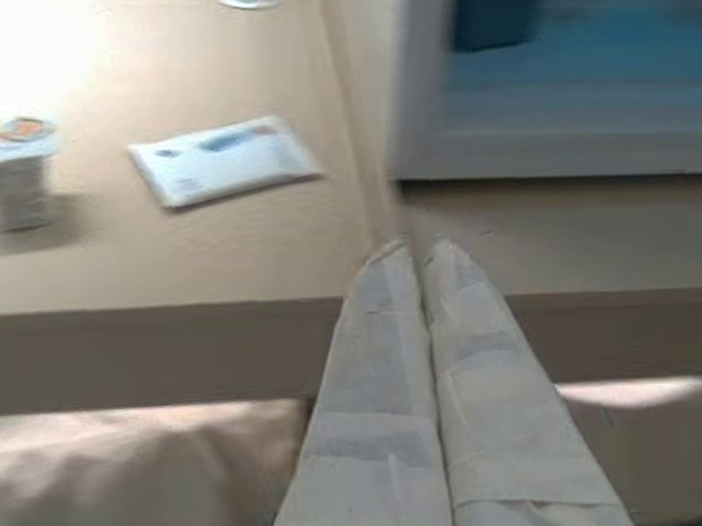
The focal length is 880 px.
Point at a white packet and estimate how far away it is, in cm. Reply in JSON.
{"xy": [239, 158], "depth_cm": 68.1}
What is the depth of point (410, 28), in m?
0.568
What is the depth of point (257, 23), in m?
0.886
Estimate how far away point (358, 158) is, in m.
0.678
